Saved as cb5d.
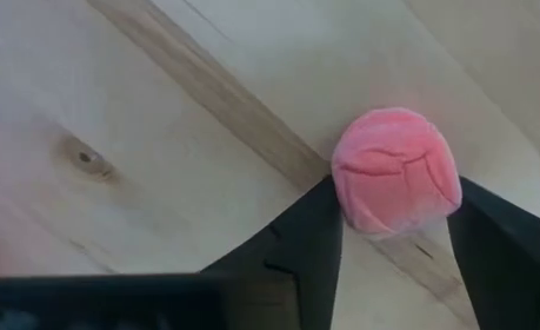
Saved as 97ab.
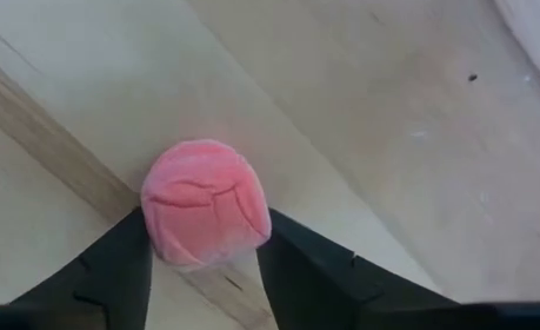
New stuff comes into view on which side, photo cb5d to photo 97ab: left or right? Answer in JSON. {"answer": "right"}
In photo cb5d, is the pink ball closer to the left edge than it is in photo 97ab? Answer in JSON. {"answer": "no"}
